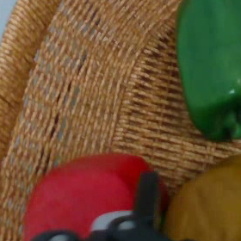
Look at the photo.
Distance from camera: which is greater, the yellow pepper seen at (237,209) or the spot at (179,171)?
spot at (179,171)
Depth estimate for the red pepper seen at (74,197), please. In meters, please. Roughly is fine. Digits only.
0.24
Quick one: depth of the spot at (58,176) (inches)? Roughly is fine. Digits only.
10
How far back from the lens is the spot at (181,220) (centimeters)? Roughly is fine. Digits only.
24
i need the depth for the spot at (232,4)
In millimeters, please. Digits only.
254
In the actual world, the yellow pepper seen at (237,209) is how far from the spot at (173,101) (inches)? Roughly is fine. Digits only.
4
